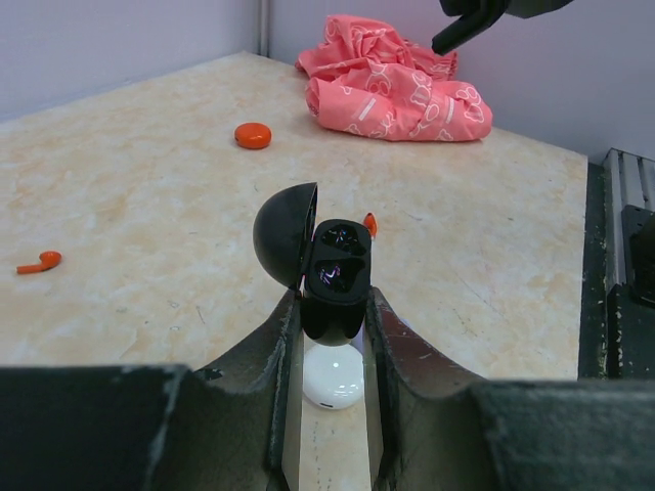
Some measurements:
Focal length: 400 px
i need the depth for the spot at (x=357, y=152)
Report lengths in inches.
22.1 in
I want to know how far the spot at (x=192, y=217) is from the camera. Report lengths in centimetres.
41.2 cm
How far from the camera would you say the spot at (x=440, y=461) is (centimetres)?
5.2 cm
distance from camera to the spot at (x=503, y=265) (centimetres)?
41.3 cm
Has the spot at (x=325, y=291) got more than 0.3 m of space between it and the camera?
No
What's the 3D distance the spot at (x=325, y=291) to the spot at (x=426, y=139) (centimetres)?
54.1 cm
